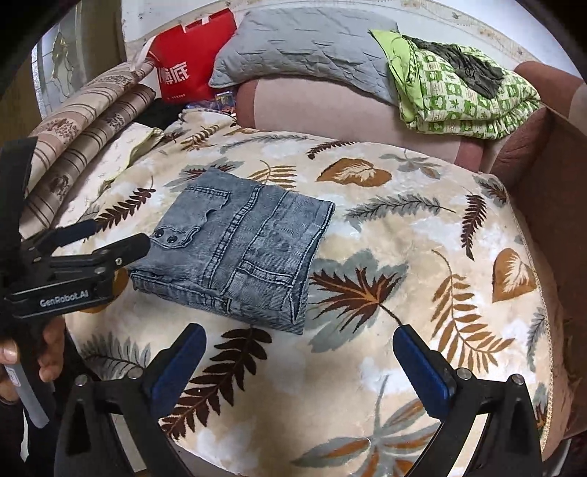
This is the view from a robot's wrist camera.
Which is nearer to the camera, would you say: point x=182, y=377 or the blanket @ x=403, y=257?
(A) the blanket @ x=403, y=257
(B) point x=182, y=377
(B) point x=182, y=377
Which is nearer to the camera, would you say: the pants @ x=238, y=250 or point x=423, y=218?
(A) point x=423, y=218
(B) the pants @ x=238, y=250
(B) the pants @ x=238, y=250
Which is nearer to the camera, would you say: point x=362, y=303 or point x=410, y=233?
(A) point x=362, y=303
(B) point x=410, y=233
(A) point x=362, y=303
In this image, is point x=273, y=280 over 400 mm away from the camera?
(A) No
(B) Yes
(A) No
